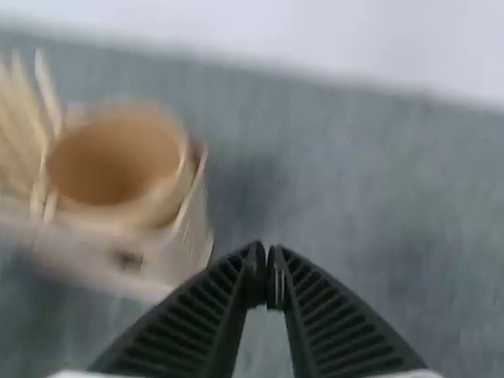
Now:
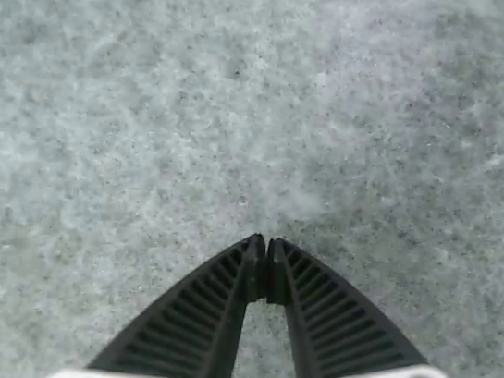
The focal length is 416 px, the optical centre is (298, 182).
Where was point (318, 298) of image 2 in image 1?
on the gripper
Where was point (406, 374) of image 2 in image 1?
on the gripper
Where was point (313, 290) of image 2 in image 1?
on the gripper
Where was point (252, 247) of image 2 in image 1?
on the gripper
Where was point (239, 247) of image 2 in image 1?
on the gripper
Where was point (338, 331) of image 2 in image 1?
on the gripper
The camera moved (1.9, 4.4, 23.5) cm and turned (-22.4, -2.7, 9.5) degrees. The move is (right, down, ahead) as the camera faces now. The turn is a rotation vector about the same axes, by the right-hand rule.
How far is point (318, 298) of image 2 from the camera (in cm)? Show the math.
In image 1: it moves with the camera, so can't triangulate
Depth: about 10.4 cm
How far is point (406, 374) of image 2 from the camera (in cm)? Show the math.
In image 1: it moves with the camera, so can't triangulate
Depth: about 7.5 cm
